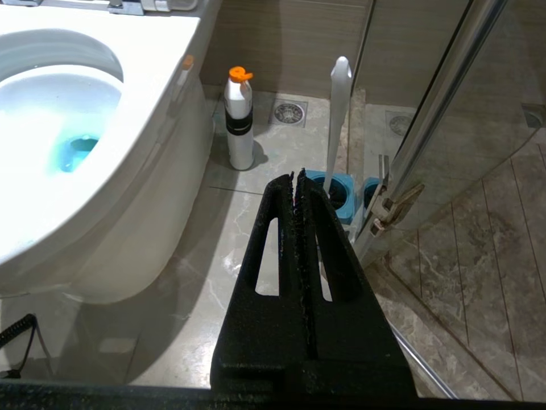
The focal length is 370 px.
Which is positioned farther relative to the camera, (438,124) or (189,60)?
(189,60)

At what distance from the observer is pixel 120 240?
57.9 centimetres

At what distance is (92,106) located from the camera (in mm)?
624

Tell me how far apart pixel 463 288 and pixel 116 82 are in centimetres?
75.7

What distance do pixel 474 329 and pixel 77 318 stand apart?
777 mm

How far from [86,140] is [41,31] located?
0.188 meters

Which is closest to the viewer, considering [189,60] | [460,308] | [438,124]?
[438,124]

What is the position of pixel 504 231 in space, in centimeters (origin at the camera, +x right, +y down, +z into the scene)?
(51.8, 5.9, 83.9)

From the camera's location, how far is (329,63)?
0.969 m

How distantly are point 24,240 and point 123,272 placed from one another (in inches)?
12.05

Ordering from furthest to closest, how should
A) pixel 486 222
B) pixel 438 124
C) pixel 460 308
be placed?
pixel 486 222 > pixel 460 308 > pixel 438 124

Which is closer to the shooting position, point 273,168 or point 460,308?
point 460,308

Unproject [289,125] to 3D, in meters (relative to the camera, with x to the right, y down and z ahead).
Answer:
(0.044, -0.217, 1.004)

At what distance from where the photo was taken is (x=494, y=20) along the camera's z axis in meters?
0.279

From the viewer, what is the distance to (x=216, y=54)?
0.978 m

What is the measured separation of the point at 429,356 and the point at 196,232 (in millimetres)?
519

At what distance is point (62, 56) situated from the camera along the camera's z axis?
58.1 centimetres

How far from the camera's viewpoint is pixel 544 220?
2.829ft

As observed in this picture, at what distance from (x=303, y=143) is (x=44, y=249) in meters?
0.714

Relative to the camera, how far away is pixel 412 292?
74.4 centimetres

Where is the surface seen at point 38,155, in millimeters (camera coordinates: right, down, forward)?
(-408, -86, 614)

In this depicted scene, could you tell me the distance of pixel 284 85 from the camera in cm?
104.1

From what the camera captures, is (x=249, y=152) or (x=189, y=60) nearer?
(x=189, y=60)
